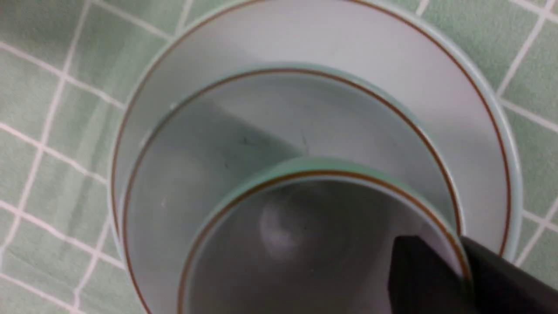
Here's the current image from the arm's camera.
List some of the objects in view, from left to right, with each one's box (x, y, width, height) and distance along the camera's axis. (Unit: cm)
1. green checkered tablecloth: [0, 0, 558, 314]; 19.4 cm
2. white plate: [110, 0, 412, 260]; 16.0 cm

